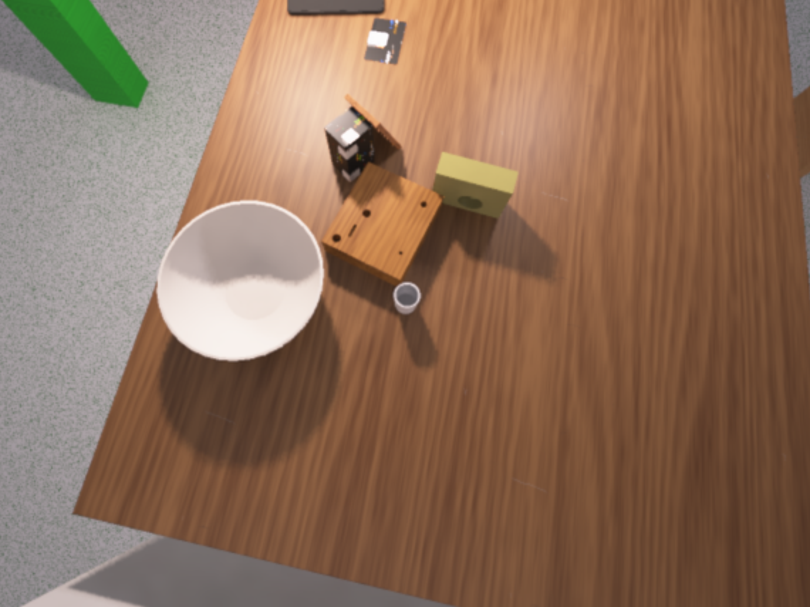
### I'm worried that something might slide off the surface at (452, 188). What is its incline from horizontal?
89 deg.

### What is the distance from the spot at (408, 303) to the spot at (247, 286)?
21.4 cm.

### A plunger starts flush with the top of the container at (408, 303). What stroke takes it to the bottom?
4.0 cm.

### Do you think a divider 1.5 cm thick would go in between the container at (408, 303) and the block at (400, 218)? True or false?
False.

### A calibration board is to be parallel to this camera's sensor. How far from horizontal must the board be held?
13 deg.

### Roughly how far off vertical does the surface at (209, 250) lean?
42 deg.

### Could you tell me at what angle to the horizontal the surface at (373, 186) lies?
0 deg.

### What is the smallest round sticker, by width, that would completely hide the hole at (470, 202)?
3.4 cm.

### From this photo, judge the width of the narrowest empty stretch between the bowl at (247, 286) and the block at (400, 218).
1.5 cm.

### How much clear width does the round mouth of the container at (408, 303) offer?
2.8 cm.

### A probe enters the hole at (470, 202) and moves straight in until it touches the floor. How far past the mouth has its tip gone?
1.6 cm.

